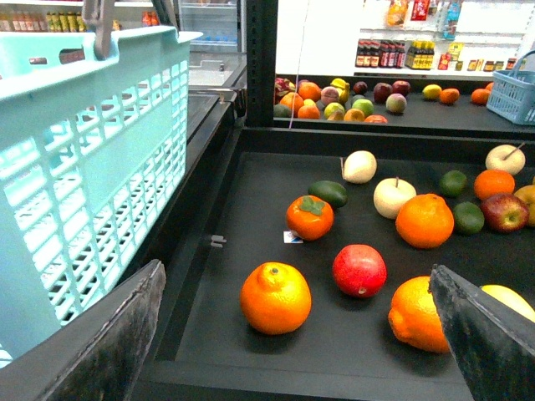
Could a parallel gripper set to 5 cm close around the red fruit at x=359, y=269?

No

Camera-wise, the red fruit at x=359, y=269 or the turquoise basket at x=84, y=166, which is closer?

turquoise basket

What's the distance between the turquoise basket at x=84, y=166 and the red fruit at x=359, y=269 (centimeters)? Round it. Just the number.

40

